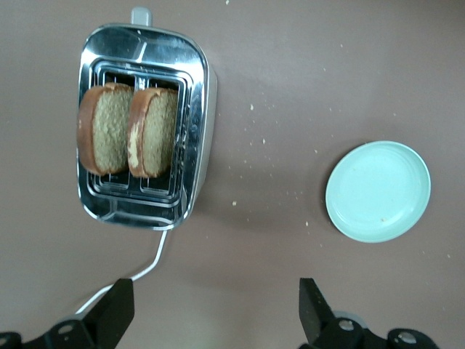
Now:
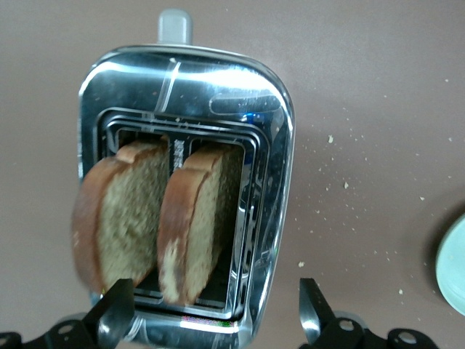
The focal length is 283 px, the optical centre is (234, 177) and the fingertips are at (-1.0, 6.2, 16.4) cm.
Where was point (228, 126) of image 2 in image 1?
[170, 71]
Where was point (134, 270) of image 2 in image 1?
[111, 161]
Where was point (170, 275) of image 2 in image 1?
[133, 146]
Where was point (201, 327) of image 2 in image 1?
[153, 203]
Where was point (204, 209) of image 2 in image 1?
[155, 116]
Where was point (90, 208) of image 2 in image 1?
[89, 105]
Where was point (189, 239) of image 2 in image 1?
[145, 125]
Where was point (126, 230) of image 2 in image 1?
[107, 130]
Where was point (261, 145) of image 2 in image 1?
[188, 83]
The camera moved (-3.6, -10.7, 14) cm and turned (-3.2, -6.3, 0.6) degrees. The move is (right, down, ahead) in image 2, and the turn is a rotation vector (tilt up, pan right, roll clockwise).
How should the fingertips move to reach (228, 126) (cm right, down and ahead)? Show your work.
Match in image 1: (170, 71)
Lens distortion: small
With the camera's turn undone = (170, 71) rotated by (3.2, 6.3, -0.6) degrees = (200, 55)
Parallax in y = 55 - 126 = -71 px
Pixels from centre = 55 - 177 = -122 px
Depth = (focal length × move down - pixels from centre × move ahead) / parallax = (283 × (-10.7) - (-122) × 14) / (-71) = (-3028.1 - (-1708)) / (-71) = -1320.1 / (-71) = 18.6 cm
Right of the camera = (x - centre x) × depth / focal length = (228 - 234) × 18.6 / 283 = -0.4 cm
Down from the camera = (y - centre y) × depth / focal length = (126 - 177) × 18.6 / 283 = -3.4 cm
From the fingertips = (right, down, depth) - fingertips = (-0.4, -3.4, 18.6) - (-1.0, 6.2, 16.4) = (0.6, -9.6, 2.2) cm
Would closing now pinch that exact spot? no
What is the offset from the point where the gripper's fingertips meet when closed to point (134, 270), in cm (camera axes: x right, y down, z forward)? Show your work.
Match in image 1: (111, 161)
Lens distortion: small
With the camera's turn undone = (111, 161) rotated by (3.2, 6.3, -0.6) degrees = (146, 147)
Parallax in y = 147 - 270 = -123 px
Pixels from centre = 147 - 177 = -30 px
Depth = (focal length × move down - pixels from centre × move ahead) / parallax = (283 × (-10.7) - (-30) × 14) / (-123) = (-3028.1 - (-420)) / (-123) = -2608.1 / (-123) = 21.2 cm
Right of the camera = (x - centre x) × depth / focal length = (134 - 234) × 21.2 / 283 = -7.5 cm
Down from the camera = (y - centre y) × depth / focal length = (270 - 177) × 21.2 / 283 = 7.0 cm
From the fingertips = (right, down, depth) - fingertips = (-7.5, 7.0, 21.2) - (-1.0, 6.2, 16.4) = (-6.5, 0.8, 4.8) cm
Would closing now pinch that exact spot? no
